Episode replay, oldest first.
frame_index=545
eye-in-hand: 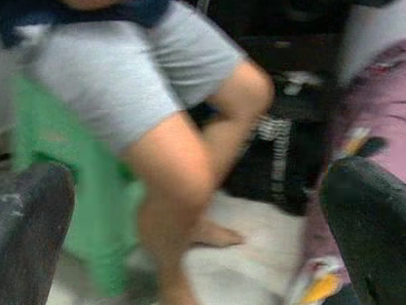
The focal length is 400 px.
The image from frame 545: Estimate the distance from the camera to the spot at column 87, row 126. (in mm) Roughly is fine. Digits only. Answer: 658
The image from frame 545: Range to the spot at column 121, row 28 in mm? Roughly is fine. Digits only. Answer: 687
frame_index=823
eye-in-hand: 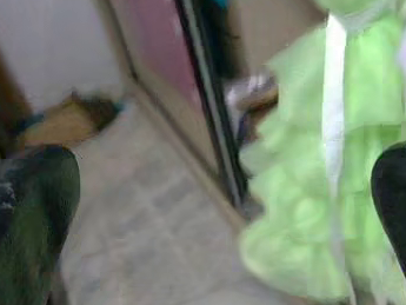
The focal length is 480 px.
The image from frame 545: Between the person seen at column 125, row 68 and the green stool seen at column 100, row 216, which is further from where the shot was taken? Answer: green stool
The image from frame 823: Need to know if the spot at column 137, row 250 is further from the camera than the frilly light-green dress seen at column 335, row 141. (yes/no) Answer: yes
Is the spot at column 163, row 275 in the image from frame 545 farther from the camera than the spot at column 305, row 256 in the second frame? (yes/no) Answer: yes
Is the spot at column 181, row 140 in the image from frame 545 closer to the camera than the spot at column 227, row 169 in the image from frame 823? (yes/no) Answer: yes
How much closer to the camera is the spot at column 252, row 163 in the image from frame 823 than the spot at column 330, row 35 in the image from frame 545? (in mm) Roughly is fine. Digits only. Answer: 269
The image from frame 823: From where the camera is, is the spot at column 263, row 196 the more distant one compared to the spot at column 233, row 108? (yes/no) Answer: no
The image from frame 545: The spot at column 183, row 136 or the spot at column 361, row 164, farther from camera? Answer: spot at column 183, row 136
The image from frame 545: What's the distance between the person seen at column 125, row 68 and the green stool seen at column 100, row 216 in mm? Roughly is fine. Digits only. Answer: 364
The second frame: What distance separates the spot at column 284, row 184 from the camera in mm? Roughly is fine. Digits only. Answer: 689
